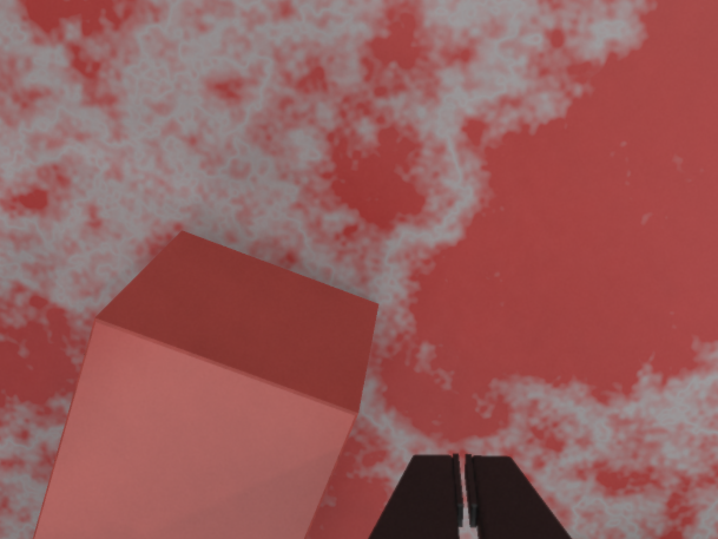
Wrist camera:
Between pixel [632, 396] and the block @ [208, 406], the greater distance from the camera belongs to pixel [632, 396].
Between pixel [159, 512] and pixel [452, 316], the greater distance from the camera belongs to pixel [452, 316].
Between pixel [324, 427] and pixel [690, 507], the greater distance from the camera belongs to pixel [690, 507].
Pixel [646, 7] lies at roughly 18 cm from the camera.
